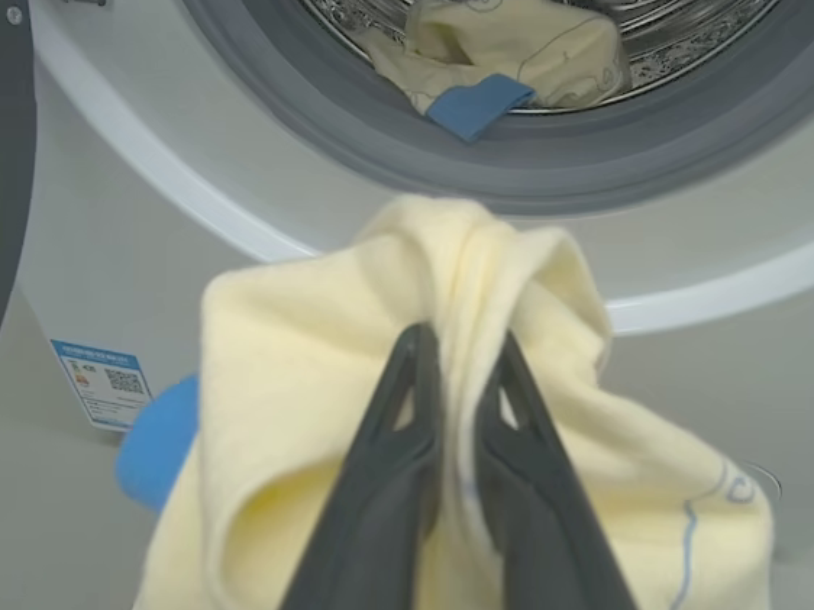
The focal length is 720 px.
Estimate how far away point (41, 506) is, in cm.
54.3
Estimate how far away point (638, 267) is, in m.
0.395
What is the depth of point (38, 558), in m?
0.521
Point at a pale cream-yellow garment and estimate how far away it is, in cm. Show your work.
Position in the image: (512, 34)
Edges: (365, 51), (622, 44)
Apparent size = sqrt((622 - 365)^2 + (51 - 44)^2) = 257 px
Real size: about 14.6 cm
Distance = focal length * real size / apparent size = 720 * 14.6 / 257 = 40.9 cm
